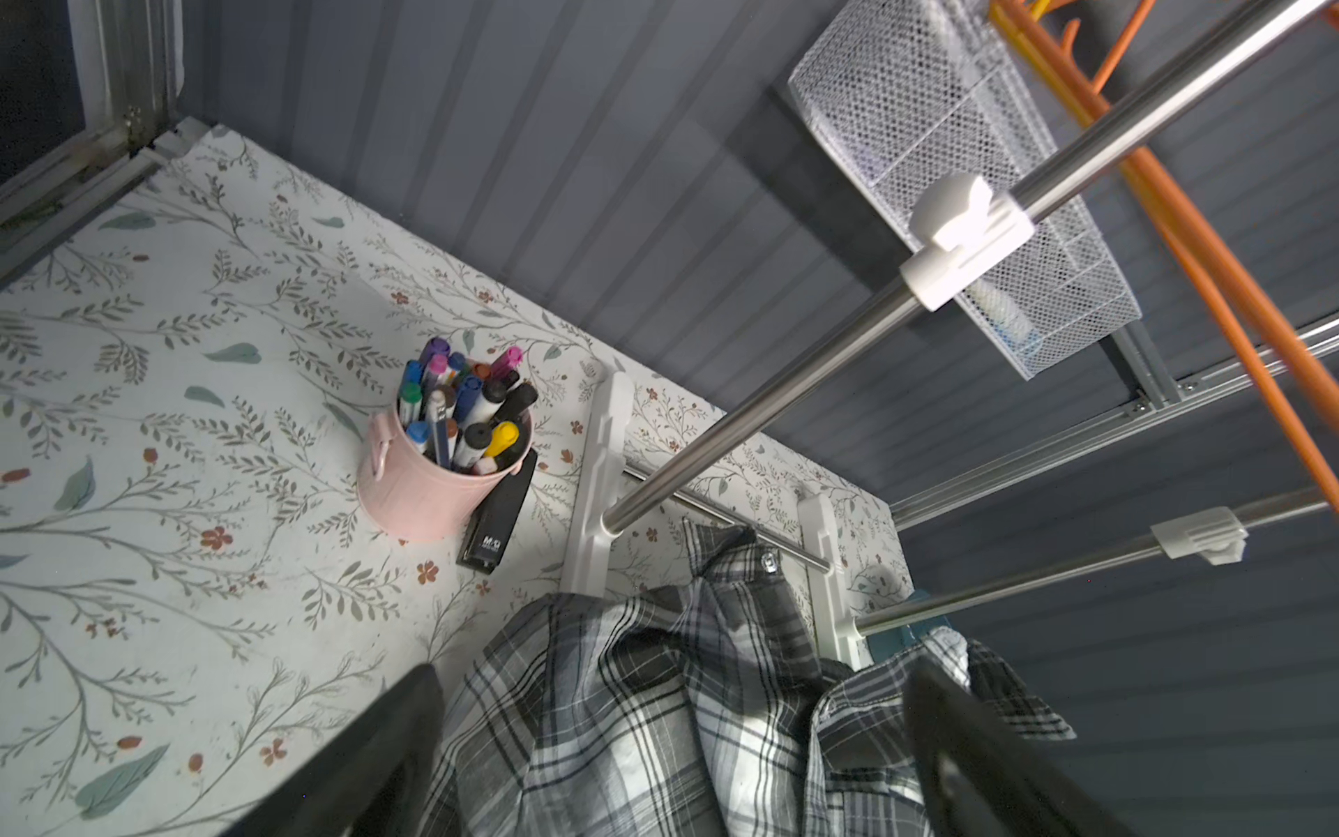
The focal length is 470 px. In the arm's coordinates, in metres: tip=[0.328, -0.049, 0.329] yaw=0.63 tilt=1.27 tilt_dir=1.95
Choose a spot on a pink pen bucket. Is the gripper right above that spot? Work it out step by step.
Pink pen bucket: at (415, 498)
Going straight down, the gripper lands at: (348, 795)
Gap right in the picture ≈ -0.031 m (measured in the arm's xy plane; from this camera angle, the point appears right of the landing spot)
Gap up in the picture ≈ 0.148 m
Picture right, in the arm's axes = (cos(yaw), sin(yaw)) = (cos(0.63), sin(0.63)) = (0.808, 0.589)
Picture up, in the arm's axes = (-sin(yaw), cos(yaw)) = (-0.589, 0.808)
Move = gap right × picture right + gap up × picture up = -0.031 × (0.808, 0.589) + 0.148 × (-0.589, 0.808) = (-0.112, 0.101) m
Target = tip + move = (0.328, -0.049) + (-0.112, 0.101) = (0.216, 0.052) m
Length of the move = √((-0.112)² + 0.101²) = 0.151 m
Lined up (within 0.02 m)? 0.151 ≥ 0.02, so no
